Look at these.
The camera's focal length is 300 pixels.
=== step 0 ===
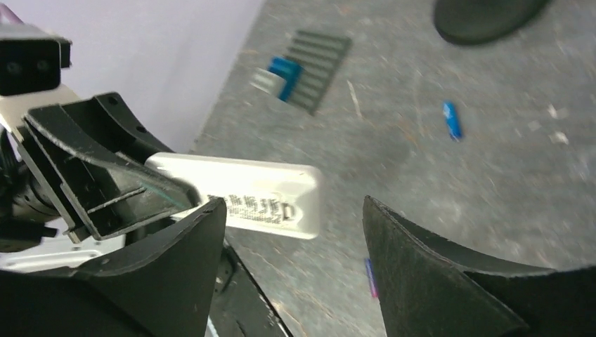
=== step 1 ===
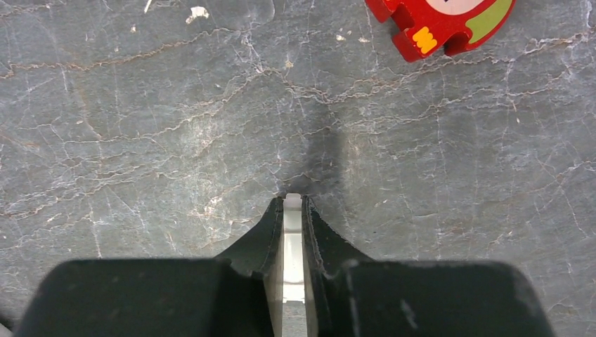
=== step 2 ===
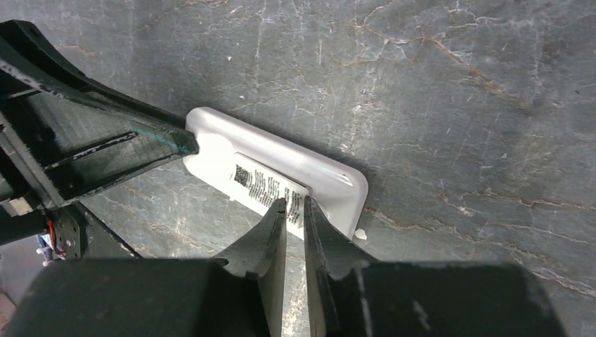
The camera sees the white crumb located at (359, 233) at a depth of 172 mm.
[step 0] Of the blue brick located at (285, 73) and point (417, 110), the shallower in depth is point (417, 110).
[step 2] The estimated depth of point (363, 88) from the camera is 153 mm.
